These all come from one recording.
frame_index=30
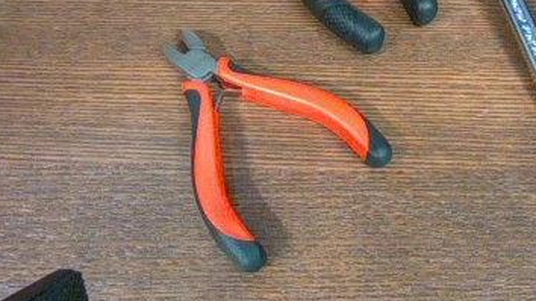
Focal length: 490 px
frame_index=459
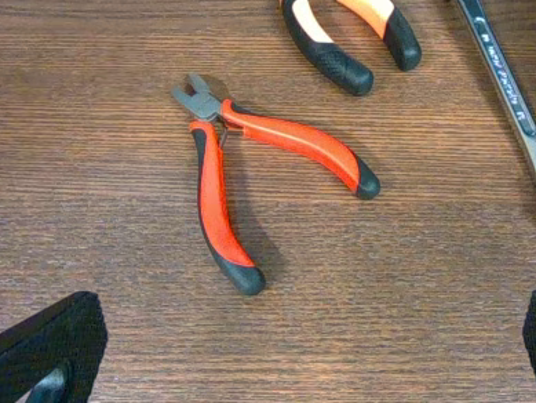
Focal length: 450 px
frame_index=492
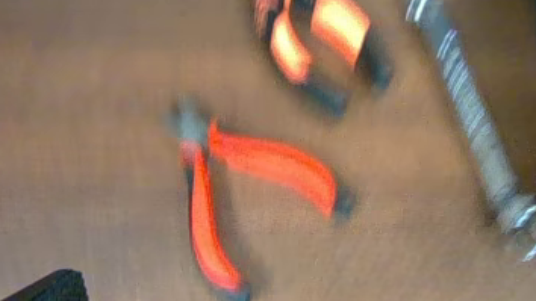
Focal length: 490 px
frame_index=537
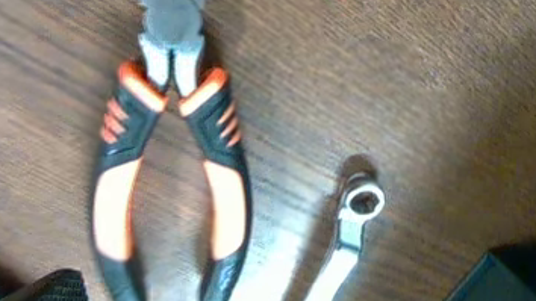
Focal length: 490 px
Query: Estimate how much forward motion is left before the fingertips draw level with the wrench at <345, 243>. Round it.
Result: 8 centimetres.
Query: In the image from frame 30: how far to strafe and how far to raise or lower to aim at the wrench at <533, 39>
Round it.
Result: 9 centimetres right and 1 centimetre up should do it.
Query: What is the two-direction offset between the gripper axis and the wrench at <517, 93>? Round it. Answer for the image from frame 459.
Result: Adjust 10 centimetres right and 1 centimetre up.
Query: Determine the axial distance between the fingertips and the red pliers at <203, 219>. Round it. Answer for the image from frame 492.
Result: Estimated 11 centimetres.
